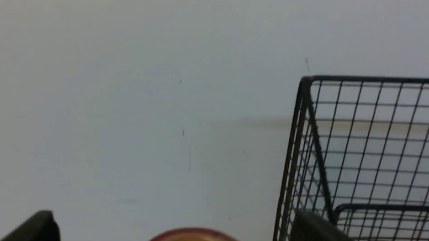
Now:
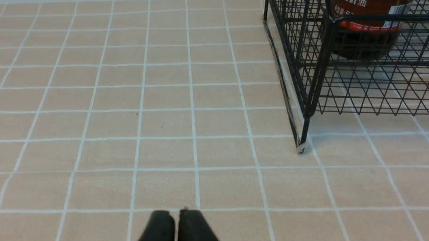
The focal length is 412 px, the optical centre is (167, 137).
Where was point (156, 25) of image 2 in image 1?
out of view
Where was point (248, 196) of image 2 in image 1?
out of view
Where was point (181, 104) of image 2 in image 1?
out of view
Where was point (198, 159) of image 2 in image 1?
out of view
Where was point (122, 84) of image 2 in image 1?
out of view
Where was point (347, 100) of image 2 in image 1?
out of view
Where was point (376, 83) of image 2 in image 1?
out of view
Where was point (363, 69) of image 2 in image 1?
out of view
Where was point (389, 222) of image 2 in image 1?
out of view
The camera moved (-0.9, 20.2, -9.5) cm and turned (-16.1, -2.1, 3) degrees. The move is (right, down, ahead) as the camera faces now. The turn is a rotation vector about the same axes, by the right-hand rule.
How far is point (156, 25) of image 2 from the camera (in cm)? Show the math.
In image 1: out of view, so can't triangulate
Depth ≈ 51.9 cm
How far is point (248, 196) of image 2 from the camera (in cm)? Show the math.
In image 1: out of view, so can't triangulate
Depth ≈ 31.1 cm
